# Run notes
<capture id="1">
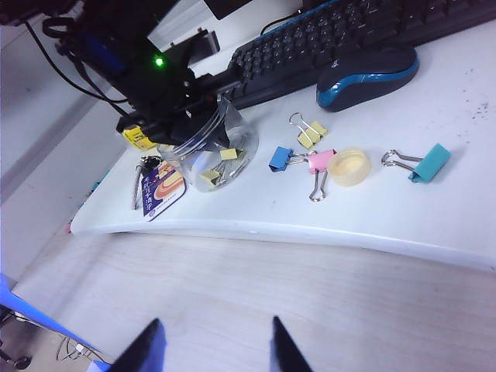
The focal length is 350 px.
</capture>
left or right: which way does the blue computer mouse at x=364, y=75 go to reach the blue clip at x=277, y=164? Left
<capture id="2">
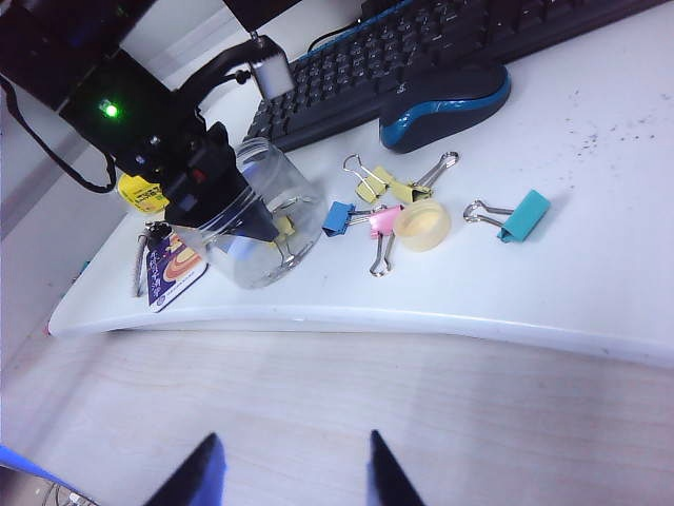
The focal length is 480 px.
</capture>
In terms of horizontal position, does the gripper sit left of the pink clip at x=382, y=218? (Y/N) Y
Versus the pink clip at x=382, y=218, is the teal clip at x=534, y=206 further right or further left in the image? Right
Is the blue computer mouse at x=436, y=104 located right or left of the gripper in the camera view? Right
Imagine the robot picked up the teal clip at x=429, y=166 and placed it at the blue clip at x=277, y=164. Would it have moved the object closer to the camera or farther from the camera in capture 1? Farther
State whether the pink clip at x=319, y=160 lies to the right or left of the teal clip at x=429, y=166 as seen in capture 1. Left
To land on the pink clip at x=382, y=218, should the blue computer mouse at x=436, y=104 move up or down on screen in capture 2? Down
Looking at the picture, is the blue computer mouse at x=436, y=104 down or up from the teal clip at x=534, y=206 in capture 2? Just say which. Up
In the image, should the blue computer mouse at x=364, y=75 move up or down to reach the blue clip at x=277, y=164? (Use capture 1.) Down
